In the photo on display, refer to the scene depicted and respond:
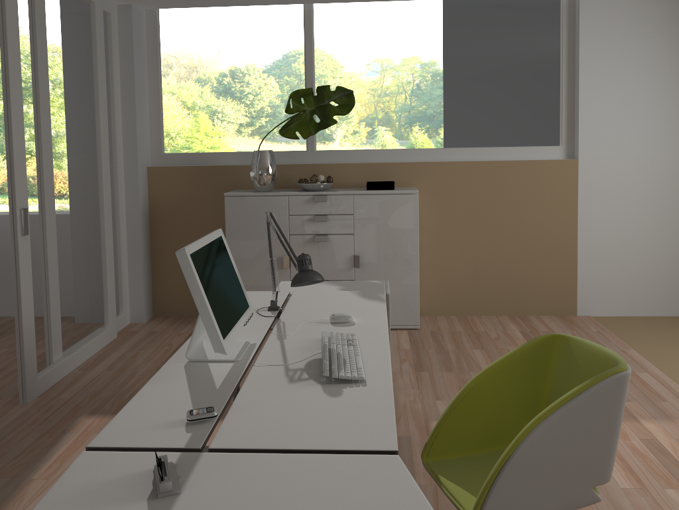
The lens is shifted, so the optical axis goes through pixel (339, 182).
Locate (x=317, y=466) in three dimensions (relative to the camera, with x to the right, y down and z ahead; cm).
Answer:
(-5, 67, 139)

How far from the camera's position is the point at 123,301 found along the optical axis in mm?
4782

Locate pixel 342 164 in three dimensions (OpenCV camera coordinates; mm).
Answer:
(25, -154, 4896)

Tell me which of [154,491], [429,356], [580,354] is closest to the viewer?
[154,491]

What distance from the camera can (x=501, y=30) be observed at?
4863mm

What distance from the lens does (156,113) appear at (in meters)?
5.06

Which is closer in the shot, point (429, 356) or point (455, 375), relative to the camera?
point (455, 375)

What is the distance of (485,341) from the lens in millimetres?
4280

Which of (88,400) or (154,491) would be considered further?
(88,400)

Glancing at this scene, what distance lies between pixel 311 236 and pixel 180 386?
2731 mm

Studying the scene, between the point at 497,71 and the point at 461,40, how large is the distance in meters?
0.40

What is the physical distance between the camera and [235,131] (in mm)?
5047

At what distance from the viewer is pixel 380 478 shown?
133 cm

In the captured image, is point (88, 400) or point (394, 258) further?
point (394, 258)

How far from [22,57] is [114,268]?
1895mm

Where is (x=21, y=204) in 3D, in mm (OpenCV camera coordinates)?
(-1817, 123, 3334)

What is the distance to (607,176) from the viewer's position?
4.78 metres

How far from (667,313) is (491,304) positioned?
1442mm

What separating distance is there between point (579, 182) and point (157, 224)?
357 centimetres

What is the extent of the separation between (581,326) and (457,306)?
38.4 inches

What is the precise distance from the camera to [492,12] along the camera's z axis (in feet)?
15.9

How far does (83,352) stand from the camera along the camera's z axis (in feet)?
13.2

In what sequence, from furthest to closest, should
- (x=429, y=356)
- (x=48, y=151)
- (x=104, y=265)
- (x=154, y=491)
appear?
(x=104, y=265) → (x=429, y=356) → (x=48, y=151) → (x=154, y=491)
